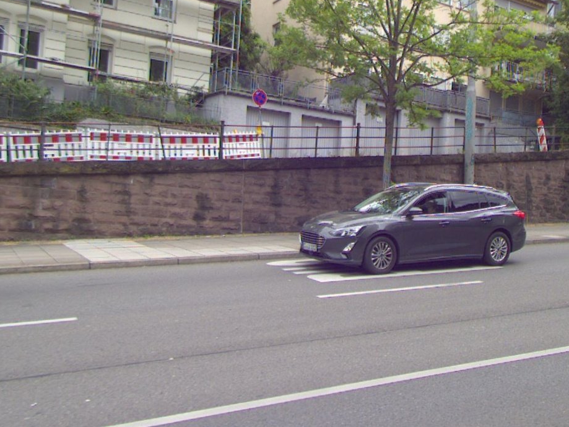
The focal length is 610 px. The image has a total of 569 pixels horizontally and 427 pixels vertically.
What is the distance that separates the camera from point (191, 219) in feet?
51.1

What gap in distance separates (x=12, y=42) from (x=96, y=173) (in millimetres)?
12211

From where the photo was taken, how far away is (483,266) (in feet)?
34.8

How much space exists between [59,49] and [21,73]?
1667 mm

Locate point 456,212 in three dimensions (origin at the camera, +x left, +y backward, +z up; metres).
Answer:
(-3.16, -11.07, 0.03)

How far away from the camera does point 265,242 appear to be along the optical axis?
503 inches

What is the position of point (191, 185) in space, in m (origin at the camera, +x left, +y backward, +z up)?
(2.35, -15.66, 0.68)

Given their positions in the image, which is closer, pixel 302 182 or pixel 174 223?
pixel 174 223

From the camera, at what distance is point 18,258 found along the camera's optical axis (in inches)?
394

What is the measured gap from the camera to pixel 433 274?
31.7 feet

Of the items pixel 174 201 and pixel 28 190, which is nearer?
pixel 28 190

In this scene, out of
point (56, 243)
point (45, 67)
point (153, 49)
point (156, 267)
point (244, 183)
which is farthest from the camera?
point (153, 49)

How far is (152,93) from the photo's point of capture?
26845 mm

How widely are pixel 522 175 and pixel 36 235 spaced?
16.1 m

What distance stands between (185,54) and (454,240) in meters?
19.7

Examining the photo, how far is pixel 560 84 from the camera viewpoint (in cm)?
3332

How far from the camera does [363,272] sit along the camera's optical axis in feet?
32.3

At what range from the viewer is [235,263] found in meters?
10.7

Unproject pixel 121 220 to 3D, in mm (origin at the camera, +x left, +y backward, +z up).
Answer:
(3896, -14779, -144)

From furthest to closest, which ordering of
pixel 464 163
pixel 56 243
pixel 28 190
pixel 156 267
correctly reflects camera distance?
1. pixel 464 163
2. pixel 28 190
3. pixel 56 243
4. pixel 156 267

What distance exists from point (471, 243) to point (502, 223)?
1065 mm

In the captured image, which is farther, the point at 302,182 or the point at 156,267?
the point at 302,182

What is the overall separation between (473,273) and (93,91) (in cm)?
2004
